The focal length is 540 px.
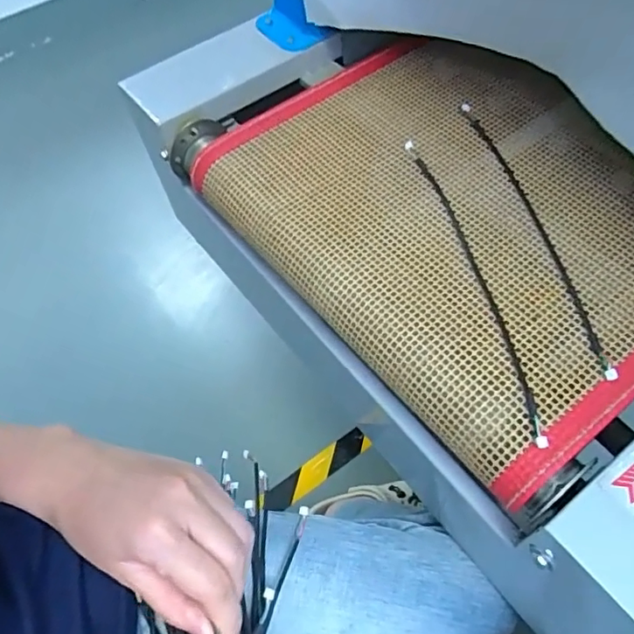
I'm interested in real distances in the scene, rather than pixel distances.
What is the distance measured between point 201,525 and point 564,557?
0.658 feet

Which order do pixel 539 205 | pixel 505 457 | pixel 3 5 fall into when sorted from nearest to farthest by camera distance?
pixel 505 457 → pixel 539 205 → pixel 3 5

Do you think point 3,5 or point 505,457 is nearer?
point 505,457

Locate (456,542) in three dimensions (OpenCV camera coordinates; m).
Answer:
(0.122, 0.197, 0.461)

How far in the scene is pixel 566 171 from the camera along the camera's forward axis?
1.462 feet

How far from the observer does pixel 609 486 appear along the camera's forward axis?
0.979 ft

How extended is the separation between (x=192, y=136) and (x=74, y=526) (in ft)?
1.231

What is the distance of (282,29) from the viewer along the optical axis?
1.899 feet

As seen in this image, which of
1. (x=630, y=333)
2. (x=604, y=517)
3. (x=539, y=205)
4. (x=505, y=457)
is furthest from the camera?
(x=539, y=205)

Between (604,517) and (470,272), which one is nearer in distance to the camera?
(604,517)

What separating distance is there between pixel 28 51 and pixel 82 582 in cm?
183.1

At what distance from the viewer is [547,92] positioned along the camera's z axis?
1.555 ft

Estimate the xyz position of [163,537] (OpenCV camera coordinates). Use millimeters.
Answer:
(-68, 98, 240)

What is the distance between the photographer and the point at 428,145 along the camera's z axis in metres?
0.477

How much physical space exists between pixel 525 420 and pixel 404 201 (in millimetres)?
208

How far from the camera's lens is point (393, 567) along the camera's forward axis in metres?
0.423

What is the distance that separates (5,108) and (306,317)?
68.50 inches

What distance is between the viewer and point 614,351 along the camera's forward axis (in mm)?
354

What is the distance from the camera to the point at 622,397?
1.098 ft

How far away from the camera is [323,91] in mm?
532

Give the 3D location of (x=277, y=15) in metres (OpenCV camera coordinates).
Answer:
(-0.041, -0.322, 0.587)

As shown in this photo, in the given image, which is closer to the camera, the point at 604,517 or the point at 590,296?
the point at 604,517

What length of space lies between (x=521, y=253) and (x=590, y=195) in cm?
8.9
